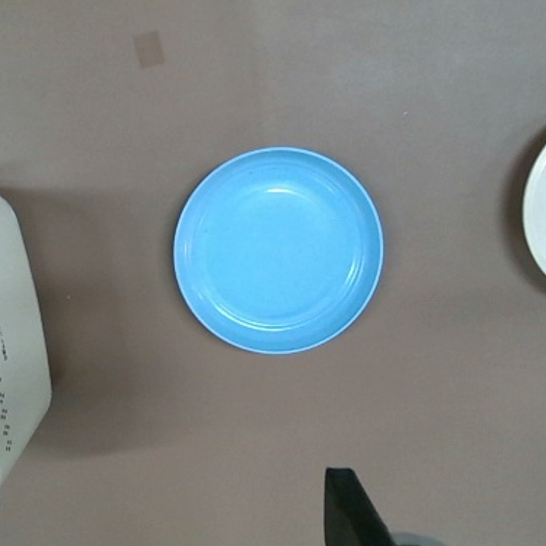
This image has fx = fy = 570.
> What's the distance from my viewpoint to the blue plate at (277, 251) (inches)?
Approx. 21.7 in
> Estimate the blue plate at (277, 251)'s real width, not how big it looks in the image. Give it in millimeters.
Approx. 198 mm
